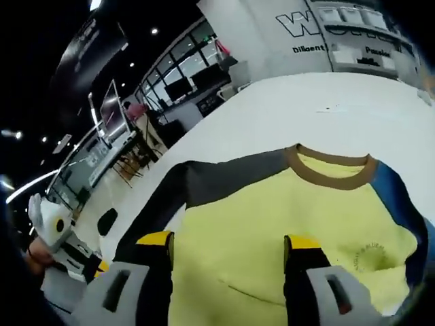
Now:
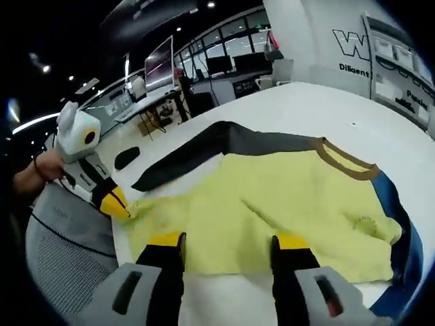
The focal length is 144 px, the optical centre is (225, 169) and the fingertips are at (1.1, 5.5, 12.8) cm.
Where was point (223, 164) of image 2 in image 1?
[185, 222]
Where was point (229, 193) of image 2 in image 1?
[199, 259]
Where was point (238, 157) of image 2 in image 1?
[200, 209]
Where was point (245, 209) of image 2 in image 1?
[218, 282]
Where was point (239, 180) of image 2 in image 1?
[205, 239]
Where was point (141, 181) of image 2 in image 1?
[119, 254]
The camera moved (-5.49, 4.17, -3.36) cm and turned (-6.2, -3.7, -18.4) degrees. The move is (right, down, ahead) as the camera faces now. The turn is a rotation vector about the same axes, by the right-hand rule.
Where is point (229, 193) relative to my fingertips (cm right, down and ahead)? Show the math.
Match in image 1: (199, 259)
Lens distortion: too large to triangulate
Depth by eye: about 18.4 cm
Right of the camera = (x - centre x) * depth / focal length = (229 - 225) * 18.4 / 144 = 0.5 cm
Down from the camera = (y - centre y) * depth / focal length = (193 - 169) * 18.4 / 144 = 3.1 cm
From the fingertips = (right, down, depth) - fingertips = (0.5, 3.1, 18.4) - (1.1, 5.5, 12.8) = (-0.6, -2.4, 5.6) cm
Between the fingers? no
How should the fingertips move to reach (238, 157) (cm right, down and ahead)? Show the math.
Match in image 1: (200, 209)
Lens distortion: small
Corrected for the turn = (200, 209) rotated by (6.2, 3.7, 18.4) degrees = (201, 184)
Shift in x = 201 - 238 = -37 px
Pixels from centre = 201 - 225 = -24 px
Depth = (focal length * move right - pixels from centre * move ahead) / shift = (144 * (-5.49) - (-24) * (-3.36)) / (-37) = (-790.56 - 80.64) / (-37) = -871.2 / (-37) = 23.5 cm
Right of the camera = (x - centre x) * depth / focal length = (238 - 225) * 23.5 / 144 = 2.1 cm
Down from the camera = (y - centre y) * depth / focal length = (157 - 169) * 23.5 / 144 = -2.0 cm
From the fingertips = (right, down, depth) - fingertips = (2.1, -2.0, 23.5) - (1.1, 5.5, 12.8) = (1.0, -7.5, 10.7) cm
Between the fingers? no
